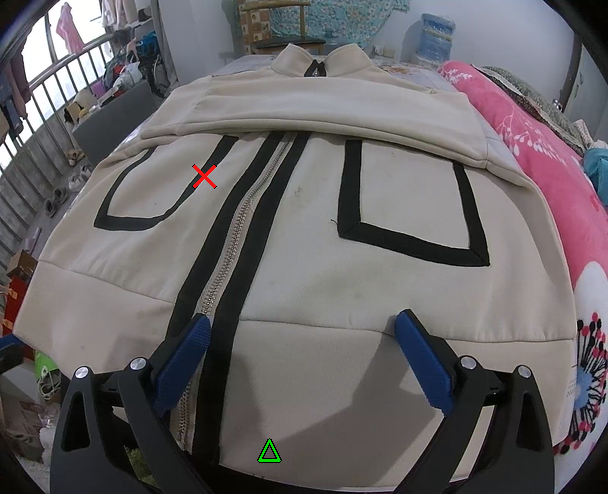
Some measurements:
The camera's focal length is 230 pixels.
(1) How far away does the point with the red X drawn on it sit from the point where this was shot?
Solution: 7.0 in.
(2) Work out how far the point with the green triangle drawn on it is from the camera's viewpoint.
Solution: 3.3 in.
